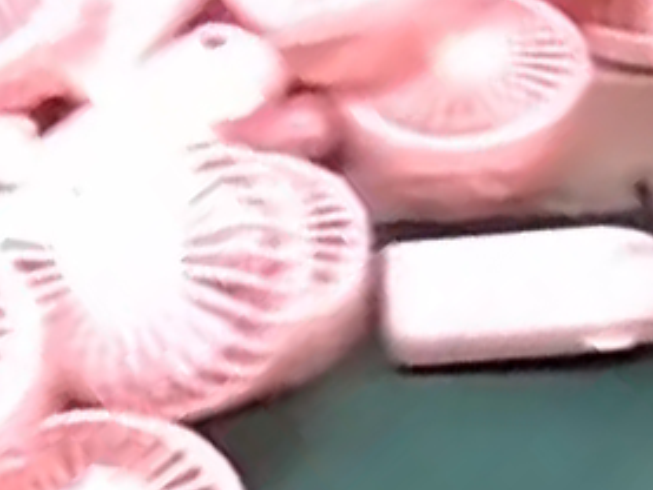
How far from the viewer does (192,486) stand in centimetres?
45.5

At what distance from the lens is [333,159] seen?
1.896 ft

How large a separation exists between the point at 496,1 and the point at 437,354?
0.14 metres

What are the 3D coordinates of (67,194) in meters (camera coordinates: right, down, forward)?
(-0.079, -0.016, 0.489)

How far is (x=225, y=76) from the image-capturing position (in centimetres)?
53.3

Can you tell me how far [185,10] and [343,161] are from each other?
0.265 ft

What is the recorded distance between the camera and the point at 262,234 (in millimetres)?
468

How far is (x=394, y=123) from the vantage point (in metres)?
0.56

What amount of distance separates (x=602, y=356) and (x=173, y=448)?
0.15 m

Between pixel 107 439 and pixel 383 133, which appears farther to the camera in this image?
pixel 383 133

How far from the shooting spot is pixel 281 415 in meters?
0.52

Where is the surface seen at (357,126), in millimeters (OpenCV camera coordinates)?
(11, -43, 573)

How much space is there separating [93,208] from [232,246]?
0.05m

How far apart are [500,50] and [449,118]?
1.24 inches

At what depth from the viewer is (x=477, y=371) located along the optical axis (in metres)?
0.54

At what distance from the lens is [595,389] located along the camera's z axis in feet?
1.74

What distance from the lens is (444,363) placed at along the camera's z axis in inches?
21.13

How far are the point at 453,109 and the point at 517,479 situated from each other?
134 mm

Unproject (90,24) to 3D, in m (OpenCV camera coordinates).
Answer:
(-0.080, -0.075, 0.539)

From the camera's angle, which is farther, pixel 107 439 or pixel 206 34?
pixel 206 34
